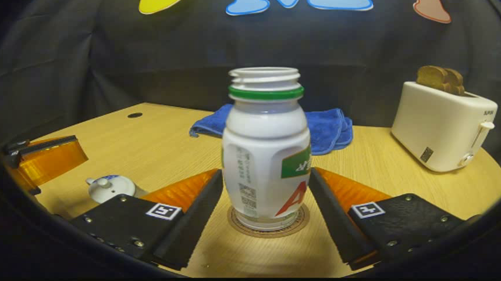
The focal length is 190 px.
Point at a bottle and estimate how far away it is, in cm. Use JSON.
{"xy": [267, 133], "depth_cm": 9.9}
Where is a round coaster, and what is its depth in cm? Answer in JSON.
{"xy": [303, 214], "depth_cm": 16.9}
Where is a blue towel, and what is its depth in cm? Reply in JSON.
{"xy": [331, 133], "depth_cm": 33.8}
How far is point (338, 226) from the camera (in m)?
0.076
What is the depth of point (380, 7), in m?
0.298
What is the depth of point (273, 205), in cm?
11.9
